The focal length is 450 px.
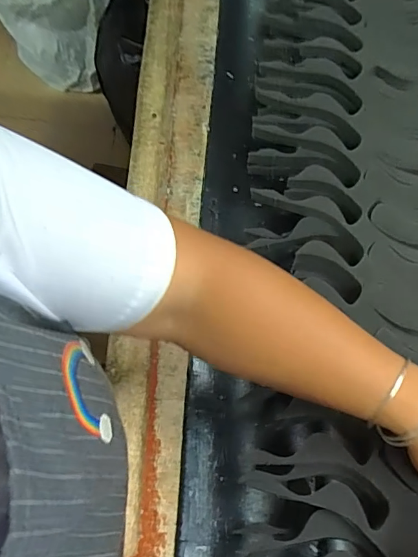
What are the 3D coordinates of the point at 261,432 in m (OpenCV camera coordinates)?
(0.056, 0.167, 0.464)

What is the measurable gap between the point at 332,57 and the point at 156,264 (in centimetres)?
46.0

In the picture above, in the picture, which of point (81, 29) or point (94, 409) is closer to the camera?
point (94, 409)

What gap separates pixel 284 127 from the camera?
0.56 metres

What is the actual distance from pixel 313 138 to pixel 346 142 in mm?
40

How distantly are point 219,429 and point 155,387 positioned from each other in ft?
0.27

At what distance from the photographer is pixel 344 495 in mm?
351

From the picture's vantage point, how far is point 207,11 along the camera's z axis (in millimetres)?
724

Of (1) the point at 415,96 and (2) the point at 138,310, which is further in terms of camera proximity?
(1) the point at 415,96

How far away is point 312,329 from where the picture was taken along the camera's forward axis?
0.31 m

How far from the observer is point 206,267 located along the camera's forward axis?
0.31 meters

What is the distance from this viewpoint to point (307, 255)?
470mm

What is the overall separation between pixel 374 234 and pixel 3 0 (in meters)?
1.59

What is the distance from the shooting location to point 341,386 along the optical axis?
31.0 cm

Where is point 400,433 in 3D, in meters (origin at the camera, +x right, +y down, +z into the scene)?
(0.144, 0.118, 0.310)

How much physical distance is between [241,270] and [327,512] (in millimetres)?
225

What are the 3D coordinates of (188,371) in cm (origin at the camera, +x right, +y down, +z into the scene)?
(-2.0, 10.1, 48.1)

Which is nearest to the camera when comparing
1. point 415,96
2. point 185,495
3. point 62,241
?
point 62,241

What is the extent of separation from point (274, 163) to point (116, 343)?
0.28 metres

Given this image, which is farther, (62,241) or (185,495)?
(185,495)

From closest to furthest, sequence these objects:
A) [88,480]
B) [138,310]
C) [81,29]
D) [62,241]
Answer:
[88,480], [62,241], [138,310], [81,29]

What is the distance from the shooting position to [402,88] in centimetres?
57.6

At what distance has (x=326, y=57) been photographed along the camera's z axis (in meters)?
0.61
